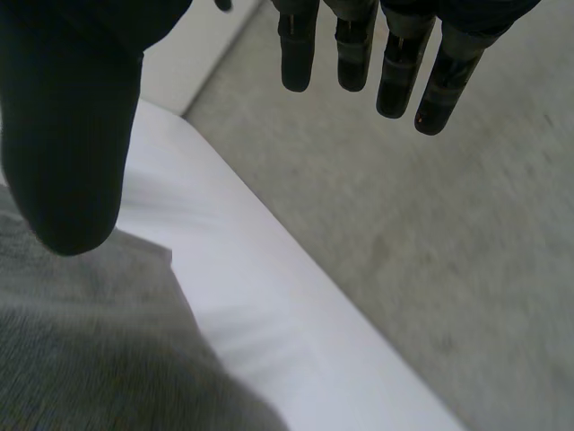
### I'd like to know which is nearer the camera: the point at (343, 183) or the point at (526, 300). Use a full sentence.
Comparing how far the point at (343, 183) and the point at (526, 300) are from the camera, the nearer is the point at (526, 300).

### I want to know how far the point at (543, 135) is from the camera. Use a full sentence.
The depth at the point at (543, 135) is 52.5 centimetres.

### Estimate the true distance between the point at (347, 92) and the point at (283, 91). Use a full sentence.
The distance separating the point at (347, 92) and the point at (283, 91) is roughly 14.9 centimetres.

### depth check: the point at (283, 91) vs the point at (517, 258), which is farther
Use a full sentence.
Of the point at (283, 91) and the point at (517, 258), the one with the larger depth is the point at (283, 91).

